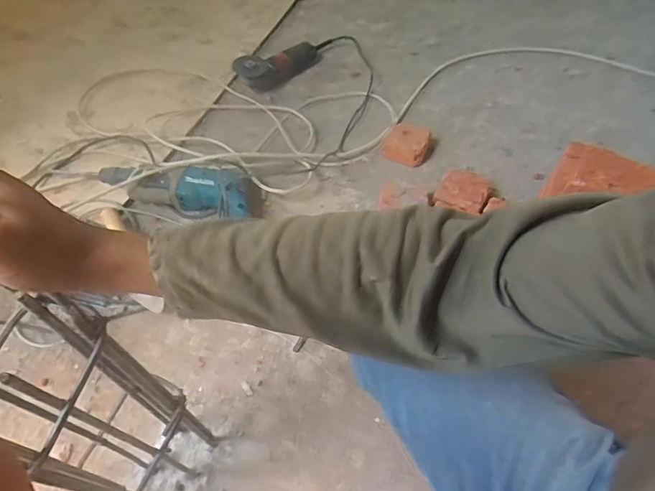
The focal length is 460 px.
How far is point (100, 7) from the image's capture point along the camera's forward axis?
4.784 ft

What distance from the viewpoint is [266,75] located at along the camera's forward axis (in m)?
1.225

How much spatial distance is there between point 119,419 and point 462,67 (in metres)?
1.257

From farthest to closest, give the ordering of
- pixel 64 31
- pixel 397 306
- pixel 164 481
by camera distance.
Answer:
pixel 64 31 > pixel 164 481 > pixel 397 306

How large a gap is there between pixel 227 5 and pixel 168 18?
0.633 feet

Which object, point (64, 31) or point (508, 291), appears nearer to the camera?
point (508, 291)

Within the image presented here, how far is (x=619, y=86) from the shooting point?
1.341 metres

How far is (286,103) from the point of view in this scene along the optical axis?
3.976 ft

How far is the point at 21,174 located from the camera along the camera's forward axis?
104.6 cm

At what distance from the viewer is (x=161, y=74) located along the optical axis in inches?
49.88

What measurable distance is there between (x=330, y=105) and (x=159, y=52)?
0.559 meters

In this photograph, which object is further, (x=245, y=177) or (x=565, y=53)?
(x=565, y=53)

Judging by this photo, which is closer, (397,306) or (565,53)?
(397,306)

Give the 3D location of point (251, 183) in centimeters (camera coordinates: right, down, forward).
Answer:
(-16.8, -13.7, 101.6)

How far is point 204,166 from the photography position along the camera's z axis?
1.033 m

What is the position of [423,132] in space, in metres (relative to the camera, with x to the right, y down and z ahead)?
(0.232, -0.273, 1.116)

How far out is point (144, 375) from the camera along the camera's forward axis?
0.493 metres

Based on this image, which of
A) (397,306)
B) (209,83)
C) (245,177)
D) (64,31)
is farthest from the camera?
(64,31)

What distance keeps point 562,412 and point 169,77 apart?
121.0 cm

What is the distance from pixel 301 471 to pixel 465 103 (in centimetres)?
99.8

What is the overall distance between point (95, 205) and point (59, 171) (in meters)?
0.118

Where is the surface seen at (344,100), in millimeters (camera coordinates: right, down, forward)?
(45, -390, 1237)

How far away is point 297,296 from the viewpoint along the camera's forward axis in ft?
1.056
